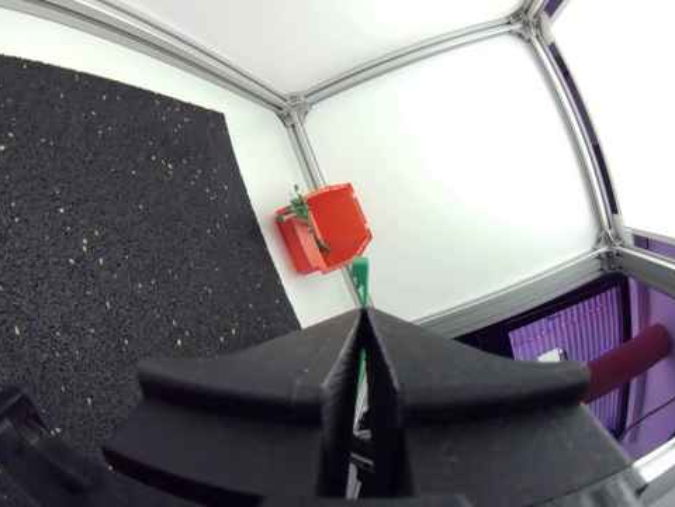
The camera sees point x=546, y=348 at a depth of 91.9 in.
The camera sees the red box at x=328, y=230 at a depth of 30.6 in.
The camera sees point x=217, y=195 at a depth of 16.8 in.
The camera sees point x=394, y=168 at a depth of 32.3 in.
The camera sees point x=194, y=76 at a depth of 18.1 in.
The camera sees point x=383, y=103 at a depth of 31.2 in.
